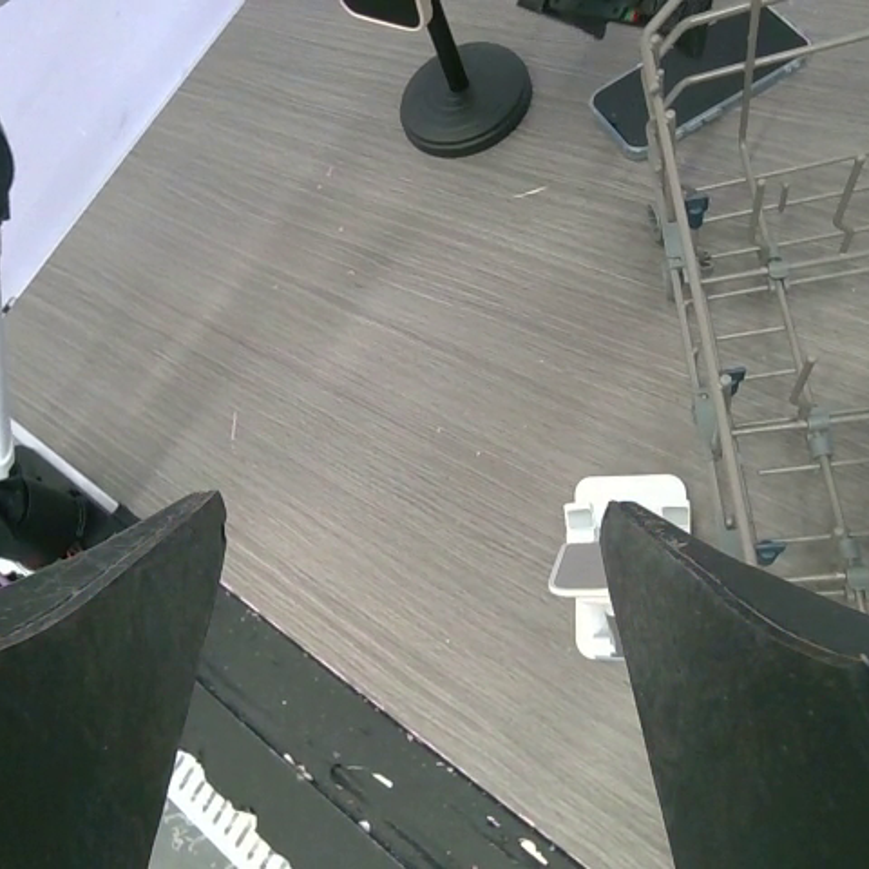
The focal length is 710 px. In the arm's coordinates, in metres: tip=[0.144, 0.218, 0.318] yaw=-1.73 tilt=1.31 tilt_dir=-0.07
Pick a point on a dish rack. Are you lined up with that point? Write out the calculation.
Dish rack: at (819, 272)
Going straight down, the gripper lands at: (592, 664)
Error right in the picture ~ 0.167 m
Error up in the picture ~ 0.235 m
Picture right, in the arm's axes = (cos(yaw), sin(yaw)) = (cos(-1.73), sin(-1.73)) = (-0.159, -0.987)
Picture up, in the arm's axes = (-sin(yaw), cos(yaw)) = (0.987, -0.159)
Move = error right * picture right + error up * picture up = 0.167 * (-0.159, -0.987) + 0.235 * (0.987, -0.159) = (0.205, -0.202) m
New position = tip + move = (0.144, 0.218) + (0.205, -0.202) = (0.349, 0.016) m
Distance to move = sqrt(0.205**2 + (-0.202)**2) = 0.288 m
Lined up (within 0.02 m)? 0.288 >= 0.02, so no
